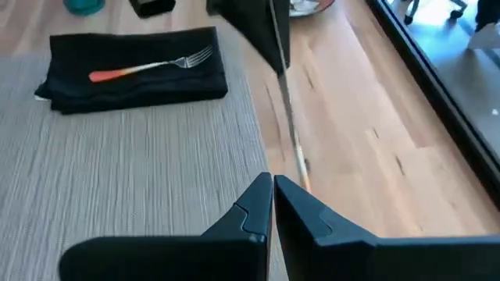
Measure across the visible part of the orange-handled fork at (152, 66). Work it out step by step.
Physical size ~ 16.8 cm
Endpoints: (91, 80), (211, 54)
Size in the image = sqrt((211 - 91)**2 + (80 - 54)**2) = 123 px
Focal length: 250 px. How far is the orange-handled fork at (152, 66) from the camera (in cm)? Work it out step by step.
Distance from the camera = focal length * physical size / size in the image = 250 * 16.8 / 123 = 34.1 cm
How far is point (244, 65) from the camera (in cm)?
38.7
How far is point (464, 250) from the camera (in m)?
0.03
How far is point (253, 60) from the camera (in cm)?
39.4
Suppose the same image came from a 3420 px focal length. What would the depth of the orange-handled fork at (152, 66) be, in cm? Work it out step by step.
Distance from the camera = focal length * physical size / size in the image = 3420 * 16.8 / 123 = 467.1 cm
